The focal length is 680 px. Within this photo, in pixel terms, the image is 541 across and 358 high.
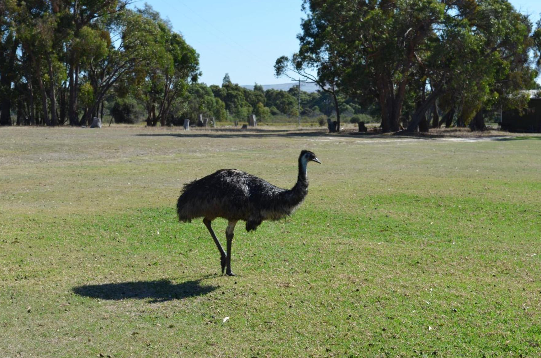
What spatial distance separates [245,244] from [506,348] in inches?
202

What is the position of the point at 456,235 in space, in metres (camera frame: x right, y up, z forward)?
(3.20, -0.97, 11.85)

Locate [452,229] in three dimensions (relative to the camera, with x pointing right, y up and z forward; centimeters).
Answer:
(326, -90, 1234)

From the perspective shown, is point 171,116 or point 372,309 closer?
point 372,309

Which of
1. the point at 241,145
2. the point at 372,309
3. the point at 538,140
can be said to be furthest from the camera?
the point at 538,140

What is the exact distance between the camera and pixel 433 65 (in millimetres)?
47391

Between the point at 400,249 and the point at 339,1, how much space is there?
39.3 metres

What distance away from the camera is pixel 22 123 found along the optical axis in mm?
64230

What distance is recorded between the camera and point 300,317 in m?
7.30

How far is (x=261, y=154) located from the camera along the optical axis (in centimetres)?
2794

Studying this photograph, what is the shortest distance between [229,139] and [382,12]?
16549 mm

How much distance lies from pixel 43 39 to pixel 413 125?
1078 inches

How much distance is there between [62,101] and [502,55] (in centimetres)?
3687

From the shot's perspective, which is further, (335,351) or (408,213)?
(408,213)

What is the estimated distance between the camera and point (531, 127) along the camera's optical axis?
6245 cm

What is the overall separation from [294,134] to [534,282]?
40.1 meters

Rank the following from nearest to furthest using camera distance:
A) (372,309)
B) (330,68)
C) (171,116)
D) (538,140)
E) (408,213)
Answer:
(372,309) < (408,213) < (538,140) < (330,68) < (171,116)

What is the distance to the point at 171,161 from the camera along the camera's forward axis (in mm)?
24255

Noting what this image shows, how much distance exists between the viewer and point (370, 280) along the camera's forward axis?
880 cm

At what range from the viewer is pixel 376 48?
48.2m

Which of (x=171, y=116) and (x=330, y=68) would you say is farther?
(x=171, y=116)

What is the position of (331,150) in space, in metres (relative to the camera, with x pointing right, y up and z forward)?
(2.82, 1.34, 31.76)

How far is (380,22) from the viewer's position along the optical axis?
1780 inches
